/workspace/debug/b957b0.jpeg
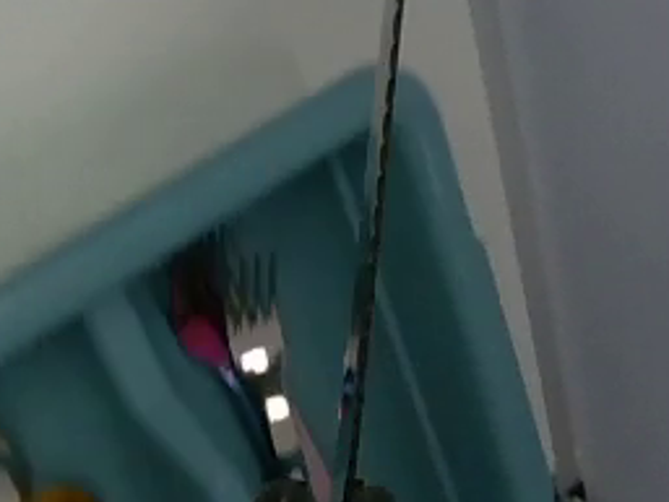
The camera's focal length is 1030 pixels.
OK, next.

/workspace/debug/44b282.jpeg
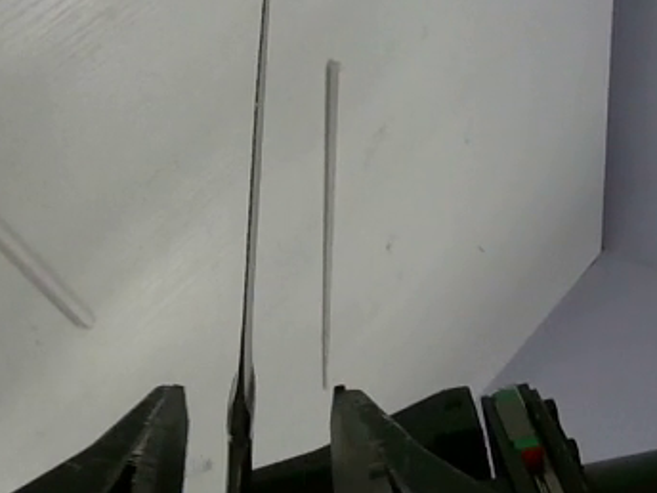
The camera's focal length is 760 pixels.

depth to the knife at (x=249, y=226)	39.8 cm
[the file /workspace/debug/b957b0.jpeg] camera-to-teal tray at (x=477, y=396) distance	42.8 cm
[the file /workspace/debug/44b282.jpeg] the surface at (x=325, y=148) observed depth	43.0 cm
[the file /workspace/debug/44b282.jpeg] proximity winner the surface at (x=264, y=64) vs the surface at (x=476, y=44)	the surface at (x=264, y=64)
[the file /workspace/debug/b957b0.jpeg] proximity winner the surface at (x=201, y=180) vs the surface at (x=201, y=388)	the surface at (x=201, y=180)
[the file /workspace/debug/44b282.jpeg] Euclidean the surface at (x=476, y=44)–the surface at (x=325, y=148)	14.4 cm
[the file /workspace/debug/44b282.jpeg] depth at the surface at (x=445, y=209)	55.9 cm
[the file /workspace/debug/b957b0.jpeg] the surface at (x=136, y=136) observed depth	40.7 cm
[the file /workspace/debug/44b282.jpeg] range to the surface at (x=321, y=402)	53.2 cm
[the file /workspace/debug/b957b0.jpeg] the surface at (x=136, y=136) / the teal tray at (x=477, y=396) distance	17.4 cm
